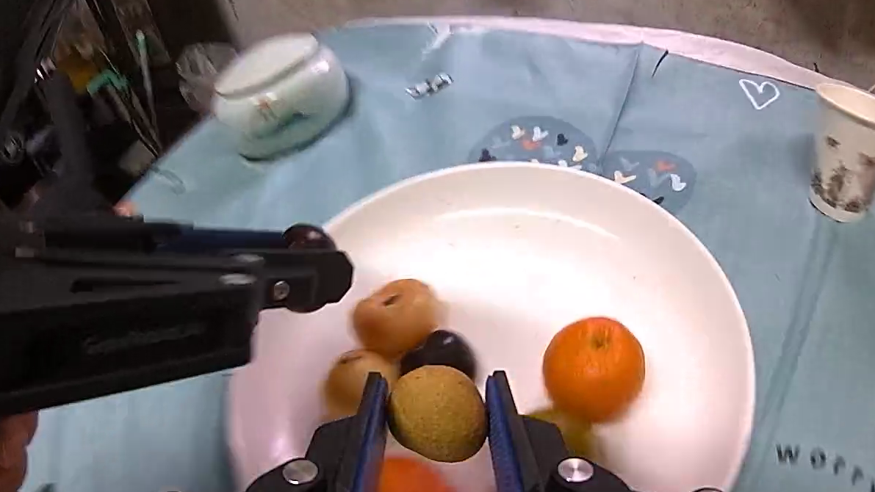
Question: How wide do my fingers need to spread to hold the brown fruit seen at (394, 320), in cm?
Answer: I'd say 4.3 cm.

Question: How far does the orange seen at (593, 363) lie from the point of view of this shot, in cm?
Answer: I'd say 17.1 cm.

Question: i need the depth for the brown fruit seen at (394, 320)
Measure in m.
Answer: Depth: 0.212 m.

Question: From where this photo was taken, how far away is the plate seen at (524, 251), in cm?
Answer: 26.1 cm, roughly.

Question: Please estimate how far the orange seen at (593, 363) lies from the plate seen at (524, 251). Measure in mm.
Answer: approx 103 mm

